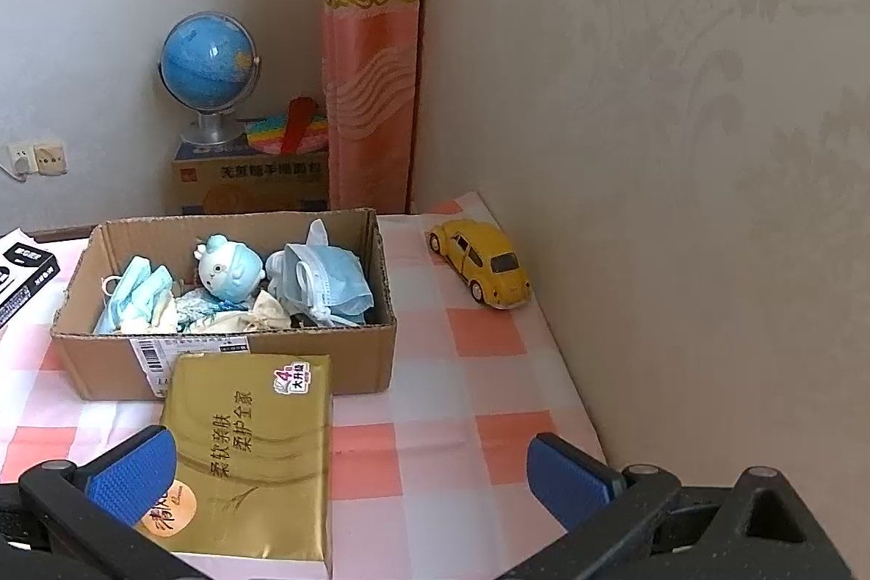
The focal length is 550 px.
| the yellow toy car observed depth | 446 millimeters |
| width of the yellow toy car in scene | 51 millimeters |
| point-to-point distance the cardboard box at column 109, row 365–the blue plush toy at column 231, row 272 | 117 millimeters |
